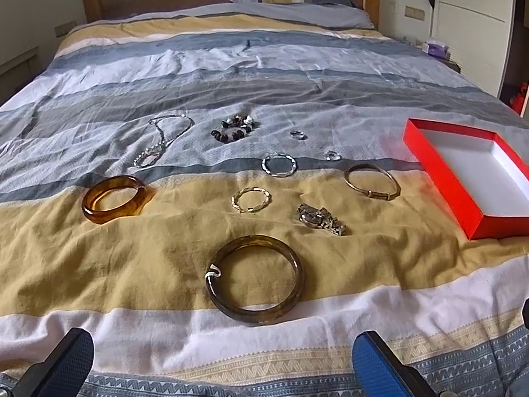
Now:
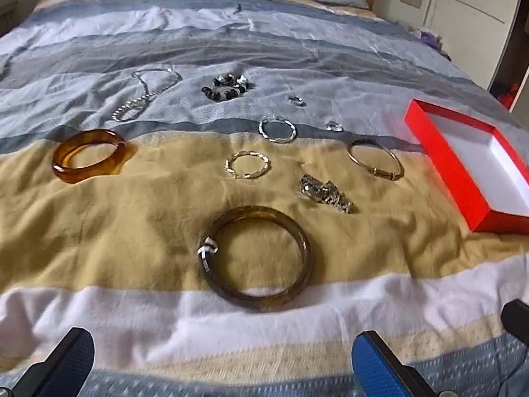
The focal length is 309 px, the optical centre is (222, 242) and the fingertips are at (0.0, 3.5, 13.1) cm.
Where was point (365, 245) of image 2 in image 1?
[354, 262]
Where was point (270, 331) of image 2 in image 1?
[263, 340]
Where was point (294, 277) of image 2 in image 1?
[288, 294]
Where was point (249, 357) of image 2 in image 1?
[245, 362]
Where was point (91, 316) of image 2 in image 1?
[117, 331]
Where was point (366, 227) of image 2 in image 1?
[356, 246]
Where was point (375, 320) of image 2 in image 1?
[361, 328]
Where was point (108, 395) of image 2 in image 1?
[128, 391]
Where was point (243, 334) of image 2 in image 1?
[241, 343]
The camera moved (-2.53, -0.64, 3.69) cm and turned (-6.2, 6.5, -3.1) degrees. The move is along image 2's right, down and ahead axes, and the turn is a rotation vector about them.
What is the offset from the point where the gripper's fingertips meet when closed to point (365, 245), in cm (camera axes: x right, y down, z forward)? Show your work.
Match in image 1: (354, 262)
Lens distortion: significant, but it mostly cancels in the depth
With the camera's turn undone = (354, 262) rotated by (6.2, -6.5, 3.1) degrees = (314, 234)
Shift in x = 314 - 365 = -51 px
Pixels from centre = 314 - 222 = 92 px
Depth = (focal length · move right - pixels from centre · move ahead) / shift = (309 · (-2.53) - 92 · 3.69) / (-51) = (-781.77 - 339.48) / (-51) = -1121.25 / (-51) = 22.0 cm
Right of the camera ≈ 11.0 cm
Down from the camera ≈ 0.2 cm
From the fingertips = (right, down, depth) - fingertips = (11.0, 0.2, 22.0) - (0.0, 3.5, 13.1) = (11.0, -3.3, 8.9) cm
Between the fingers? no
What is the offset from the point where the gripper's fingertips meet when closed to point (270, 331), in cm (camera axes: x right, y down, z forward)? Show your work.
Match in image 1: (263, 340)
Lens distortion: small
With the camera's turn undone = (263, 340) rotated by (6.2, -6.5, 3.1) degrees = (223, 305)
Shift in x = 223 - 270 = -47 px
Pixels from centre = 223 - 222 = 1 px
Depth = (focal length · move right - pixels from centre · move ahead) / shift = (309 · (-2.53) - 1 · 3.69) / (-47) = (-781.77 - 3.69) / (-47) = -785.46 / (-47) = 16.7 cm
Right of the camera ≈ 2.7 cm
Down from the camera ≈ 5.0 cm
From the fingertips = (right, down, depth) - fingertips = (2.7, 5.0, 16.7) - (0.0, 3.5, 13.1) = (2.7, 1.5, 3.6) cm
Between the fingers? no
